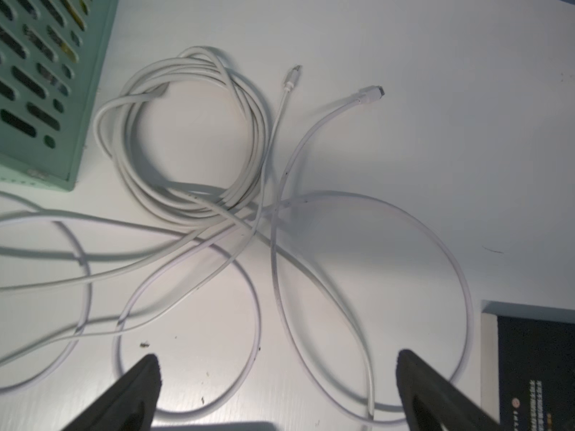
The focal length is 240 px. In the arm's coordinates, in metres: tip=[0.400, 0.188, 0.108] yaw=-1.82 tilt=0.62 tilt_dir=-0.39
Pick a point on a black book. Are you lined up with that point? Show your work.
Black book: at (547, 349)
Spot straight below the gripper: (260, 311)
Error right in the picture ≈ 0.243 m
Error up in the picture ≈ -0.031 m
Picture right, in the arm's axes = (cos(yaw), sin(yaw)) = (cos(-1.82), sin(-1.82)) = (-0.247, -0.969)
Picture up, in the arm's axes = (-sin(yaw), cos(yaw)) = (0.969, -0.247)
Move = error right × picture right + error up × picture up = 0.243 × (-0.247, -0.969) + (-0.031) × (0.969, -0.247) = (-0.090, -0.228) m
New position = tip + move = (0.400, 0.188) + (-0.090, -0.228) = (0.310, -0.040) m
Distance to move = √((-0.090)² + (-0.228)²) = 0.245 m
Lined up (within 0.02 m)? 0.245 ≥ 0.02, so no
